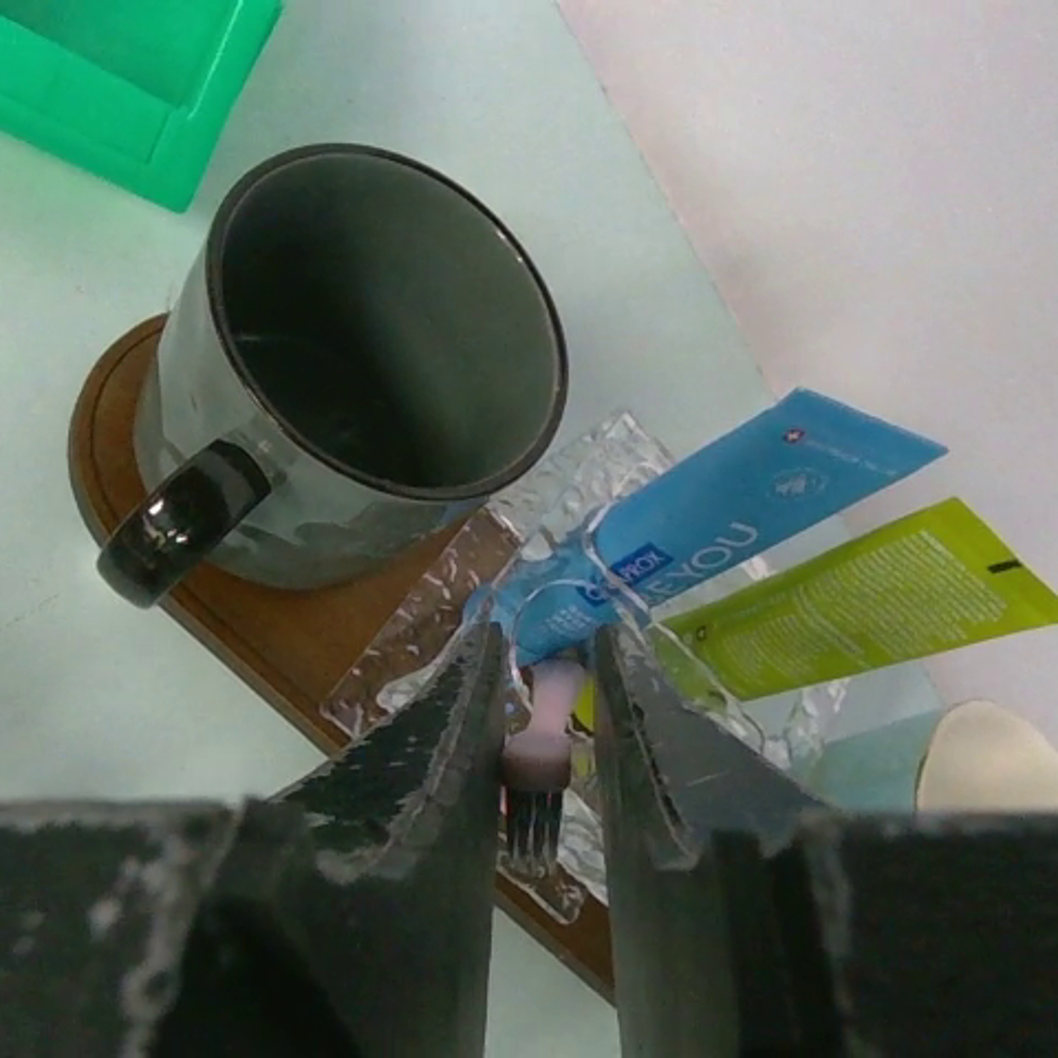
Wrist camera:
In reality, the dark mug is 8.6cm wide.
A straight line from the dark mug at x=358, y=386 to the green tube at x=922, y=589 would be 16.9cm long.
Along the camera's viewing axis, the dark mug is 28.6cm out.
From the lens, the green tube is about 21.6cm away.
